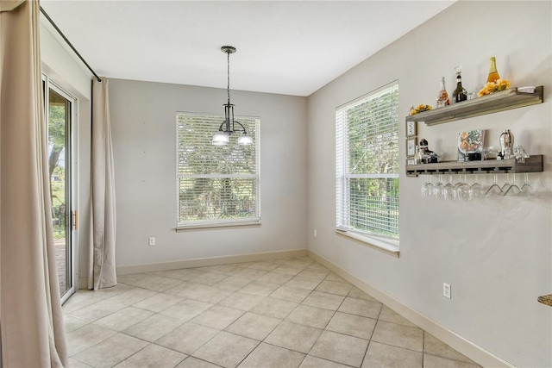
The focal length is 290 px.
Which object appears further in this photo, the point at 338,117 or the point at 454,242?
the point at 338,117

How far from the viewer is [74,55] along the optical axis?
3074 millimetres

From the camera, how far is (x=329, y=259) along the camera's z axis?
4.21m

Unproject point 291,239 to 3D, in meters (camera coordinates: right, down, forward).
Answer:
(0.25, 0.93, 4.84)

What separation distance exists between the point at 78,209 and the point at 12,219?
7.49 feet

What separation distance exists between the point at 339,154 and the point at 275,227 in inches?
63.8

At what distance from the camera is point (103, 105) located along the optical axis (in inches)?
145

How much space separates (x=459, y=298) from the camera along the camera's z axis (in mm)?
2254

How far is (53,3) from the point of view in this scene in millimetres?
2227

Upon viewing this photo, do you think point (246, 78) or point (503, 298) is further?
point (246, 78)

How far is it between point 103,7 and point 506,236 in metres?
3.43

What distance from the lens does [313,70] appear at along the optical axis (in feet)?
12.0

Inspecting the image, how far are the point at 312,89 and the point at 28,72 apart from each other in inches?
141

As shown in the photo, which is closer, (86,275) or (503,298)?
(503,298)

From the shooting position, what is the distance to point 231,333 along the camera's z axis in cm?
252

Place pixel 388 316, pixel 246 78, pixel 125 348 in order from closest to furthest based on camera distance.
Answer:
pixel 125 348
pixel 388 316
pixel 246 78

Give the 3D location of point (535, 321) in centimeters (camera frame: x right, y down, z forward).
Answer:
(160, 85, 178)

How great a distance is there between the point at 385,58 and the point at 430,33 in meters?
0.57

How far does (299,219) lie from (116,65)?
340 cm

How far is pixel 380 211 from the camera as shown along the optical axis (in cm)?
325

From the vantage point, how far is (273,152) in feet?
15.5

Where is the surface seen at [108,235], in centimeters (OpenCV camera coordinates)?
(-210, 65, 360)

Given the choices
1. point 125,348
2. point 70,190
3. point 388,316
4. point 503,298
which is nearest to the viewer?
point 503,298
